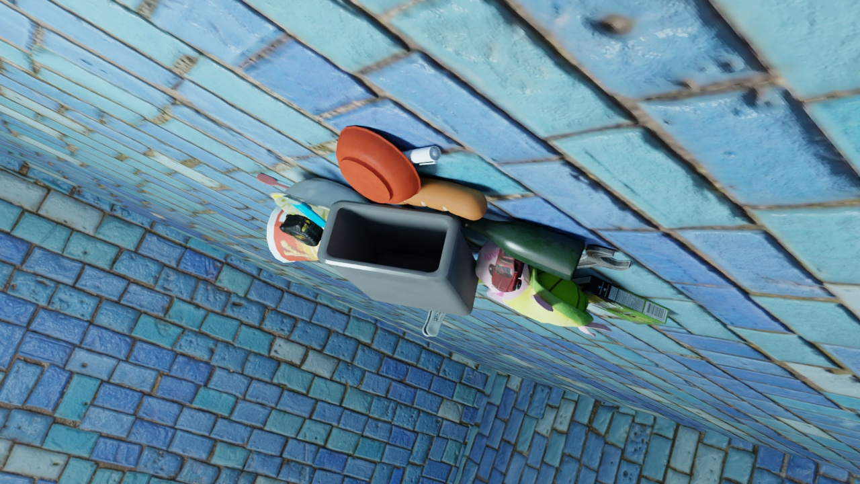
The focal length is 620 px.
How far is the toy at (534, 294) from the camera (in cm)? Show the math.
Opposite edges: (476, 264), (611, 329)
Actual span across the line of sight: about 23.4 cm
Span in pixels = sqrt((611 - 476)^2 + (329 - 264)^2) = 150 px
Distance from the camera = focal length * actual span / span in pixels = 620 * 23.4 / 150 = 96.7 cm
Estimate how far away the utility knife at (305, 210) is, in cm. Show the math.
Opposite edges: (285, 196), (324, 226)
Actual span across the line of sight: about 7.8 cm
Span in pixels = sqrt((324 - 285)^2 + (226 - 196)^2) = 49 px
Distance from the camera = focal length * actual span / span in pixels = 620 * 7.8 / 49 = 98.7 cm
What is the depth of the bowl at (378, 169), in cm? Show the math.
Opposite edges: (342, 129), (411, 197)
Actual span across the line of sight: about 12.0 cm
Span in pixels = sqrt((411 - 342)^2 + (197 - 129)^2) = 97 px
Distance from the camera = focal length * actual span / span in pixels = 620 * 12.0 / 97 = 76.7 cm
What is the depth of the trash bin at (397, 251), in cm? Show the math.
Opposite edges: (318, 246), (475, 269)
Actual span across the line of sight: about 23.9 cm
Span in pixels = sqrt((475 - 318)^2 + (269 - 246)^2) = 159 px
Distance from the camera = focal length * actual span / span in pixels = 620 * 23.9 / 159 = 93.2 cm
